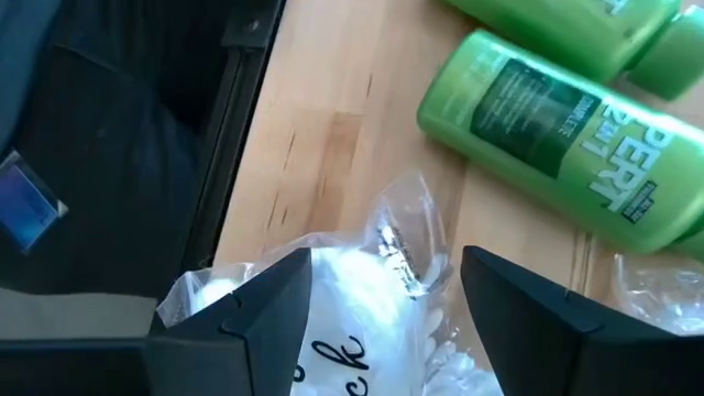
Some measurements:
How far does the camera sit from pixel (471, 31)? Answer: ~13.6 cm
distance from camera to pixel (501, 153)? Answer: ~10.4 cm
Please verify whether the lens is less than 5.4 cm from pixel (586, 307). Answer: no
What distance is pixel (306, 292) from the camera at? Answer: ~9.5 cm
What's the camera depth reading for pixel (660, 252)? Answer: ~10.2 cm
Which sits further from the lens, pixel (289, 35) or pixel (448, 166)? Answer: pixel (289, 35)
